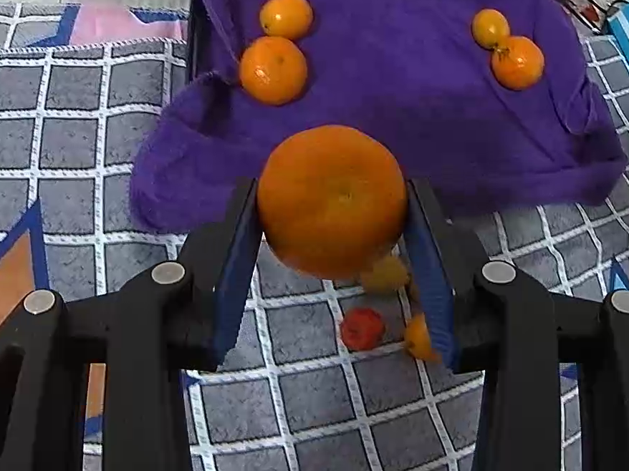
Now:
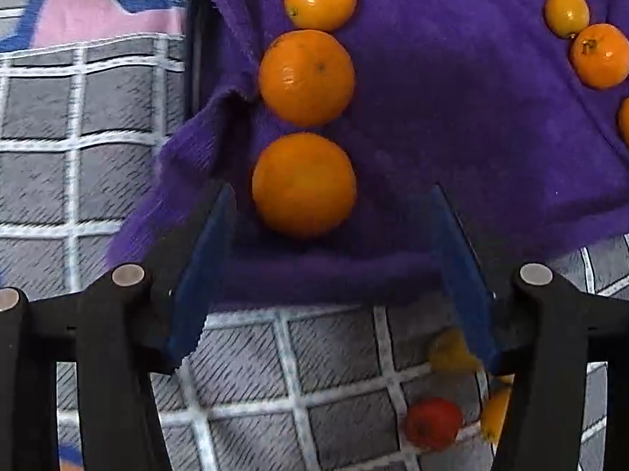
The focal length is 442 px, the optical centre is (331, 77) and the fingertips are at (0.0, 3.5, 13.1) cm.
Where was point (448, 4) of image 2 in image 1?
[389, 21]
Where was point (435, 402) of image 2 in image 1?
[363, 312]
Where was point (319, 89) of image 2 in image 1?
[279, 77]
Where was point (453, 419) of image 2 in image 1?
[377, 327]
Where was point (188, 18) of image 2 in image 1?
[189, 27]
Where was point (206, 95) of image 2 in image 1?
[196, 77]
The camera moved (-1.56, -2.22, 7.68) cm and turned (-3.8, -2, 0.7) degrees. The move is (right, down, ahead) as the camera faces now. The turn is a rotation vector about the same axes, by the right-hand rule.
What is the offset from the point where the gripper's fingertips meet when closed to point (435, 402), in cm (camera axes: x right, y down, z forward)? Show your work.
Match in image 1: (363, 312)
Lens distortion: too large to triangulate
Depth: about 13.6 cm
Right of the camera: about 4.1 cm
Down from the camera: about 12.9 cm
From the fingertips = (right, down, depth) - fingertips = (4.1, 12.9, 13.6) - (0.0, 3.5, 13.1) = (4.1, 9.4, 0.5) cm
Between the fingers? no
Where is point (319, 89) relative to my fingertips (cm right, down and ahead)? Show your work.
Match in image 1: (279, 77)
Lens distortion: small
With the camera's turn undone = (279, 77) rotated by (3.8, 2, -0.7) degrees = (294, 48)
Parallax in y = 48 - 89 = -41 px
Pixels from centre = 48 - 77 = -29 px
Depth = (focal length * move down - pixels from centre * move ahead) / parallax = (442 * (-2.22) - (-29) * 7.68) / (-41) = (-981.24 - (-222.72)) / (-41) = -758.52 / (-41) = 18.5 cm
Right of the camera = (x - centre x) * depth / focal length = (319 - 331) * 18.5 / 442 = -0.5 cm
Down from the camera = (y - centre y) * depth / focal length = (89 - 77) * 18.5 / 442 = 0.5 cm
From the fingertips = (right, down, depth) - fingertips = (-0.5, 0.5, 18.5) - (0.0, 3.5, 13.1) = (-0.5, -3.0, 5.4) cm
Between the fingers? no
